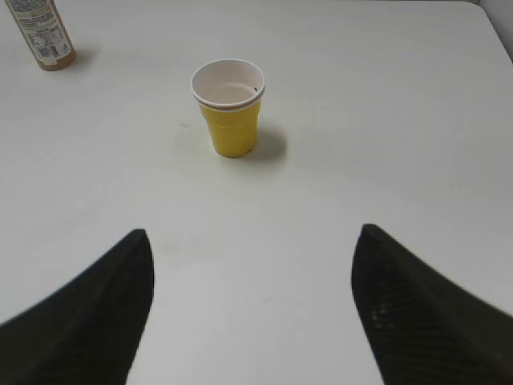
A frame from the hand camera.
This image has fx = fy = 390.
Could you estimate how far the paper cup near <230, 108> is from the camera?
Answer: About 35.0 cm
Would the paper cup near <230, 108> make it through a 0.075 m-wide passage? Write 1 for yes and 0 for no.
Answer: 1
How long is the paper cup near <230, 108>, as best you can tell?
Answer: About 9.6 cm
